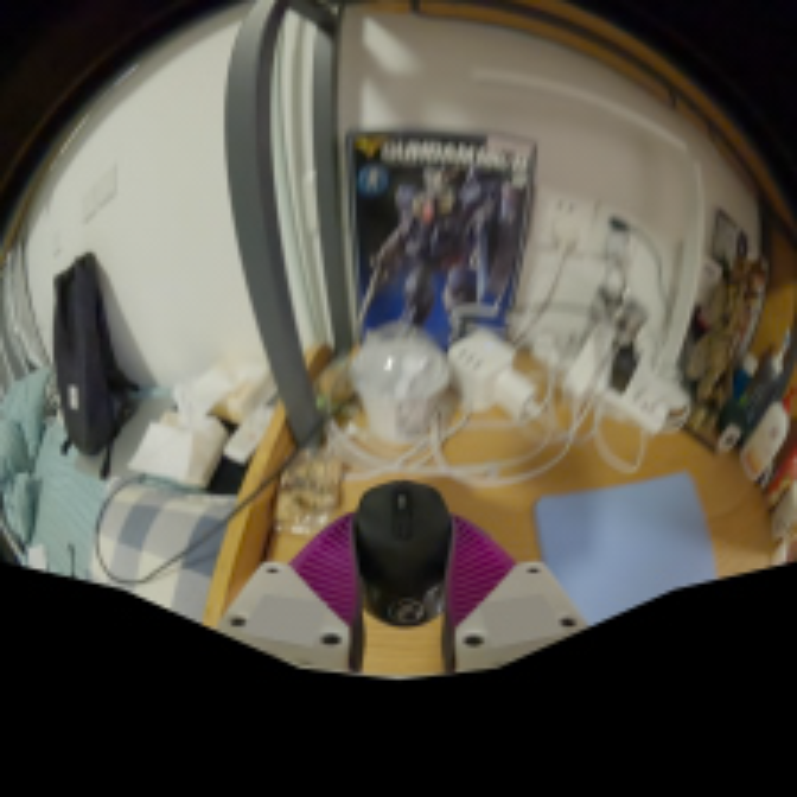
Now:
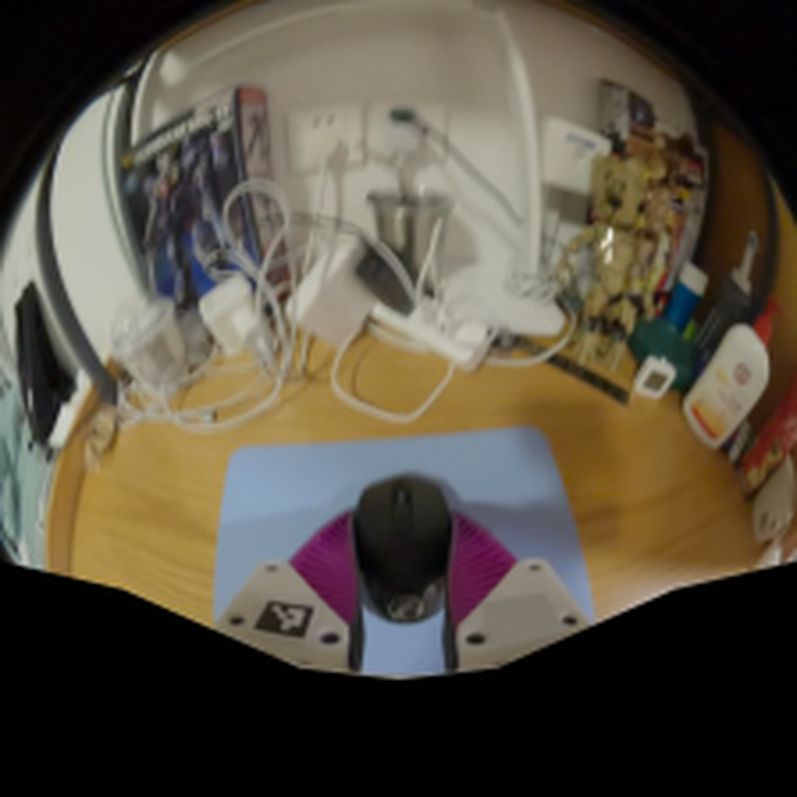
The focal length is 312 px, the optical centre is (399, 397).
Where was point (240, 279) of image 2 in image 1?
[493, 338]
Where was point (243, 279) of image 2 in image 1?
[498, 339]
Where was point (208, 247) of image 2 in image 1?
[460, 296]
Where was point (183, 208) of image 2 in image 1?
[448, 244]
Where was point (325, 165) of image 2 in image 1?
[564, 249]
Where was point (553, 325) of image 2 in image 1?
[680, 401]
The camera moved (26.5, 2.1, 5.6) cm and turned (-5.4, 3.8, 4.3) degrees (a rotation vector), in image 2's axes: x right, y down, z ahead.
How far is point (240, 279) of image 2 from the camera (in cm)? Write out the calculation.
Match in image 1: (493, 338)
Lens distortion: too large to triangulate
Depth ≈ 30.9 cm
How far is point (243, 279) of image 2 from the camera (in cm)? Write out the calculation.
Match in image 1: (498, 339)
Lens distortion: too large to triangulate
Depth ≈ 31.1 cm
